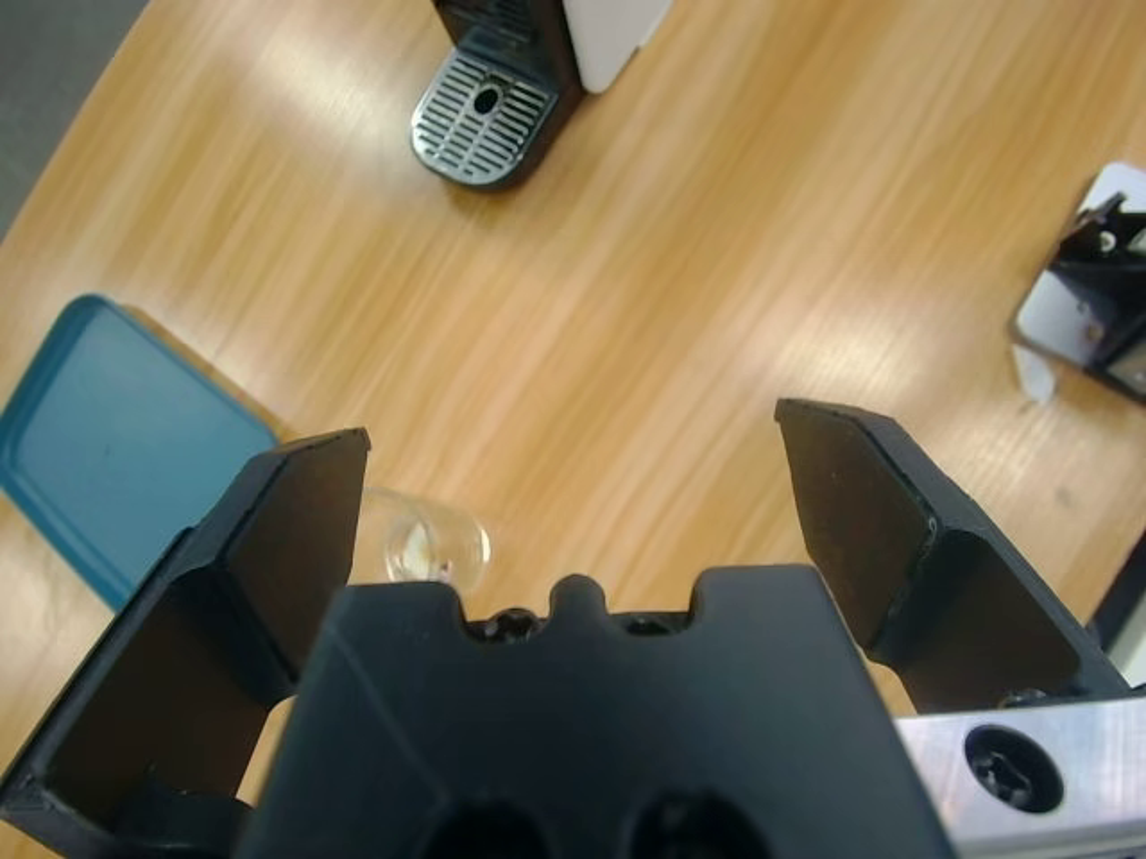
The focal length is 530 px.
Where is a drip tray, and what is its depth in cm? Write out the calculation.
Position in the image: (475, 124)
Opposite edges: (449, 178), (503, 71)
Span in pixels = √((503 − 449)² + (178 − 71)²) = 120 px
Physical span ≈ 7.3 cm
Depth = focal length × physical span ÷ span in pixels = 530 × 7.3 ÷ 120 = 32.2 cm
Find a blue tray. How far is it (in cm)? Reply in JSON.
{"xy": [120, 439], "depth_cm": 38.8}
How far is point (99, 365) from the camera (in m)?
0.398
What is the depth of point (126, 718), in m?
0.060
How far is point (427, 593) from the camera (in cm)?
5.8
